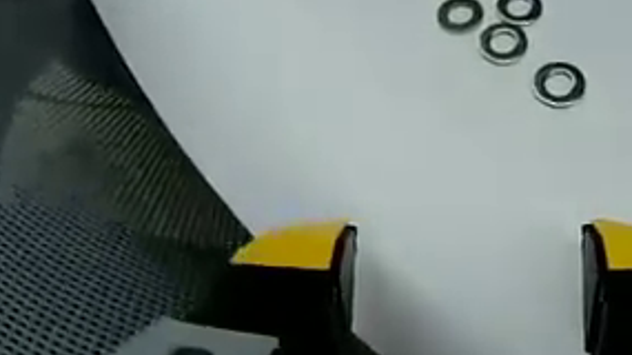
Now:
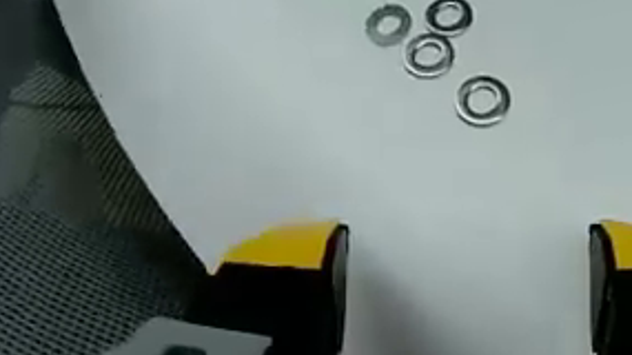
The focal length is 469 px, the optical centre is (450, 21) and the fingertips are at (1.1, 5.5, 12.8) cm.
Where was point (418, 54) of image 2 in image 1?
[492, 41]
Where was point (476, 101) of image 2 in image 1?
[553, 85]
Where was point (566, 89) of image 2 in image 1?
out of view
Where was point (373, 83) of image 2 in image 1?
[442, 71]
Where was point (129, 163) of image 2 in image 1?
[168, 152]
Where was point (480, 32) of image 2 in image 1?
[550, 22]
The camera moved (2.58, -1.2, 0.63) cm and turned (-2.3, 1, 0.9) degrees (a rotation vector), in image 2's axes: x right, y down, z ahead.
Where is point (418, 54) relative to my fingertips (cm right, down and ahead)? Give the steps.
In image 1: (492, 41)
Lens distortion: small
Without the rotation = (492, 41) rotated by (2.3, -1, -0.9) degrees = (484, 22)
Disparity in x = 484 - 418 = 66 px
Pixels from centre = 484 - 450 = 34 px
Depth = (focal length * move right - pixels from centre * move ahead) / disparity = (469 * 2.58 - 34 * 0.63) / 66 = (1210.02 - 21.42) / 66 = 1188.6 / 66 = 18.0 cm
Right of the camera = (x - centre x) * depth / focal length = (418 - 450) * 18.0 / 469 = -1.2 cm
Down from the camera = (y - centre y) * depth / focal length = (54 - 21) * 18.0 / 469 = 1.3 cm
Offset = (right, down, depth) - fingertips = (-1.2, 1.3, 18.0) - (1.1, 5.5, 12.8) = (-2.3, -4.2, 5.2) cm
Between the fingers? no
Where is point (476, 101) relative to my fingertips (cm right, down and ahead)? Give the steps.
In image 1: (553, 85)
Lens distortion: small
Without the rotation = (553, 85) rotated by (2.3, -1, -0.9) degrees = (545, 64)
Disparity in x = 545 - 476 = 69 px
Pixels from centre = 545 - 450 = 95 px
Depth = (focal length * move right - pixels from centre * move ahead) / disparity = (469 * 2.58 - 95 * 0.63) / 69 = (1210.02 - 59.85) / 69 = 1150.17 / 69 = 16.7 cm
Right of the camera = (x - centre x) * depth / focal length = (476 - 450) * 16.7 / 469 = 0.9 cm
Down from the camera = (y - centre y) * depth / focal length = (101 - 21) * 16.7 / 469 = 2.8 cm
Offset = (right, down, depth) - fingertips = (0.9, 2.8, 16.7) - (1.1, 5.5, 12.8) = (-0.2, -2.7, 3.9) cm
Between the fingers? no
